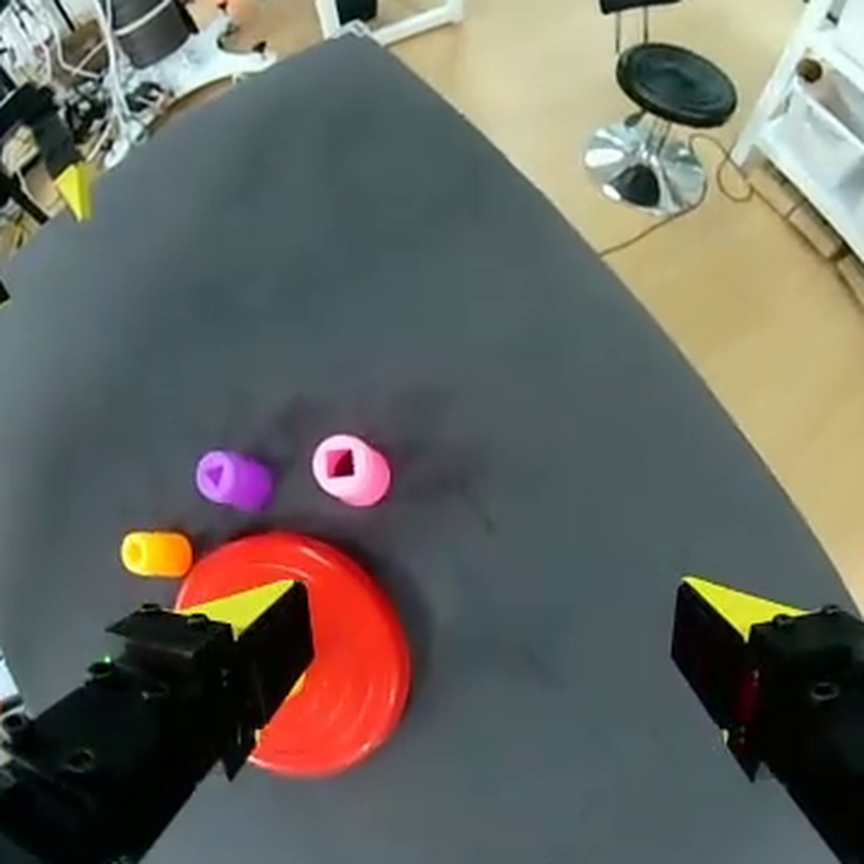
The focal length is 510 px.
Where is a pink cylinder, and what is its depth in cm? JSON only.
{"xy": [350, 468], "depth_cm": 29.5}
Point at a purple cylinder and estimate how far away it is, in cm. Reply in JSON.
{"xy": [232, 480], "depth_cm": 27.5}
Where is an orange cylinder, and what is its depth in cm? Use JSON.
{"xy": [150, 552], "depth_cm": 26.2}
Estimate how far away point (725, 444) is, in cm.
34.4
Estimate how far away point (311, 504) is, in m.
0.325
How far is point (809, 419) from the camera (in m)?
1.122
